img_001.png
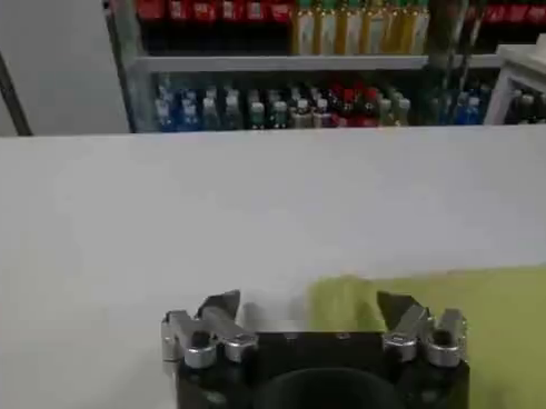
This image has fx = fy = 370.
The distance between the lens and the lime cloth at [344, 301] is 237 mm.
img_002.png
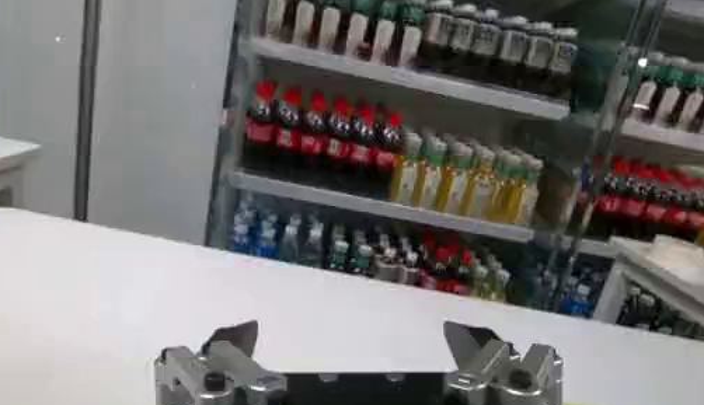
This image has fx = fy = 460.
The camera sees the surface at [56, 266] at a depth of 458 mm.
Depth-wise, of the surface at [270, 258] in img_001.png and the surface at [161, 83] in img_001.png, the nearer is the surface at [270, 258] in img_001.png.
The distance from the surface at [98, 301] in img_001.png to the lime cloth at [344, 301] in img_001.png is 160 mm.
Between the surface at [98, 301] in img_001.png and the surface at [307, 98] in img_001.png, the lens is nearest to the surface at [98, 301] in img_001.png.
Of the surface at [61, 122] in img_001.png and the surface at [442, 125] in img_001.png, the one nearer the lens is the surface at [442, 125] in img_001.png.
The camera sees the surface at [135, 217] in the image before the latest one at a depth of 318 mm.
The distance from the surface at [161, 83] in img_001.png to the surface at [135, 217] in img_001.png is 1101 mm.
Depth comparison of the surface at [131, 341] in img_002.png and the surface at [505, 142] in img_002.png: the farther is the surface at [505, 142] in img_002.png.
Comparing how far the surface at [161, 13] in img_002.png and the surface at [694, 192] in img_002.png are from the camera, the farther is the surface at [161, 13] in img_002.png.
